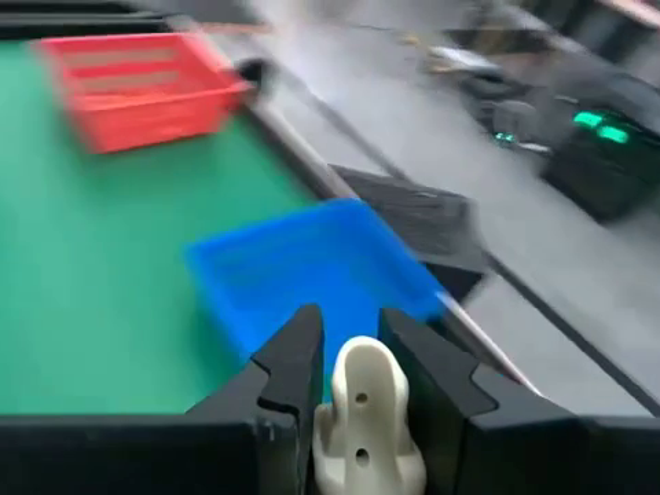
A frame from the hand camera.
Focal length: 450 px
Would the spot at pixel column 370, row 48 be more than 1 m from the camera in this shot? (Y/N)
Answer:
Y.
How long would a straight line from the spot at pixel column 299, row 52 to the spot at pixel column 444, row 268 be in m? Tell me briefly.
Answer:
Somewhere around 2.05 m.
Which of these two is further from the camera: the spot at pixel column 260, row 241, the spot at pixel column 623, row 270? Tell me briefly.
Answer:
the spot at pixel column 623, row 270
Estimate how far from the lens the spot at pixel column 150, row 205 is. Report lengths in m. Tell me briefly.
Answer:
Estimated at 0.37 m.
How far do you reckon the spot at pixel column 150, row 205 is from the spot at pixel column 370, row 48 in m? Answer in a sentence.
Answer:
My estimate is 2.80 m.
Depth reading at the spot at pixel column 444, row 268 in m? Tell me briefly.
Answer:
Around 0.83 m.
